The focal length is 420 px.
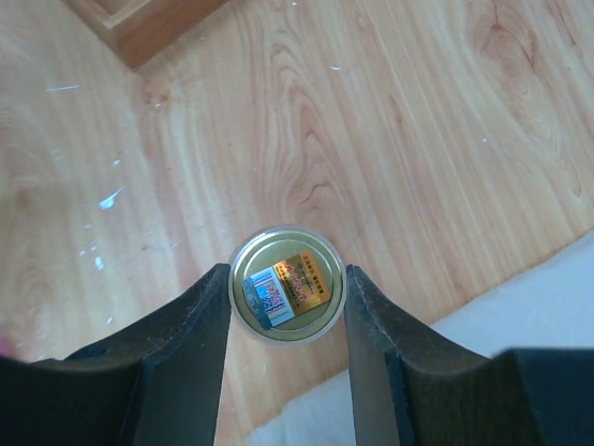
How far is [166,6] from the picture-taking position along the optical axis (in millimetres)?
283

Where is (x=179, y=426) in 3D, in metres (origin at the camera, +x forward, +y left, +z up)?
(0.087, 0.024, -0.042)

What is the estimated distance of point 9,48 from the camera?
1.007 ft

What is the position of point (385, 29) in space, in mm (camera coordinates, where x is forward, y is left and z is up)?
(327, -70, 153)

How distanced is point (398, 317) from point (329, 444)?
0.172 m

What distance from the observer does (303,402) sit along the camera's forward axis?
24.0 centimetres

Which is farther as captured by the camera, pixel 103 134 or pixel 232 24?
pixel 232 24

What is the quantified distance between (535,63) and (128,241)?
0.339 meters

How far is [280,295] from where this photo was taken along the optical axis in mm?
136

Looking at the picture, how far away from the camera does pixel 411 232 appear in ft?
0.958

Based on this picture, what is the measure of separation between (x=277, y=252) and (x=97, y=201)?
19.7cm

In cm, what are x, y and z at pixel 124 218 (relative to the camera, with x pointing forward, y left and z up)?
(28.4, 11.6, 0.3)

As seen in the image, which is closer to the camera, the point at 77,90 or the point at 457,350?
the point at 457,350

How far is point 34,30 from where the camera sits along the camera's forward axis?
31.1 centimetres

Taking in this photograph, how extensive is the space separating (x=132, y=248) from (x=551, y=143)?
317mm

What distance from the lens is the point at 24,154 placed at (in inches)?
11.43

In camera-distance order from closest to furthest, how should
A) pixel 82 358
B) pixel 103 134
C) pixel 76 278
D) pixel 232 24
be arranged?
1. pixel 82 358
2. pixel 76 278
3. pixel 103 134
4. pixel 232 24

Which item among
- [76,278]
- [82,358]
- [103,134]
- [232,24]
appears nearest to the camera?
[82,358]

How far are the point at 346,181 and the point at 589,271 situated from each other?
0.561 feet

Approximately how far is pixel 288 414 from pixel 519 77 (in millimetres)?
301

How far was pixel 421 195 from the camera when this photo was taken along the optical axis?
0.979ft

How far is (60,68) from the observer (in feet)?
1.003

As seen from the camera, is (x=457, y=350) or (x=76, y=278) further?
(x=76, y=278)
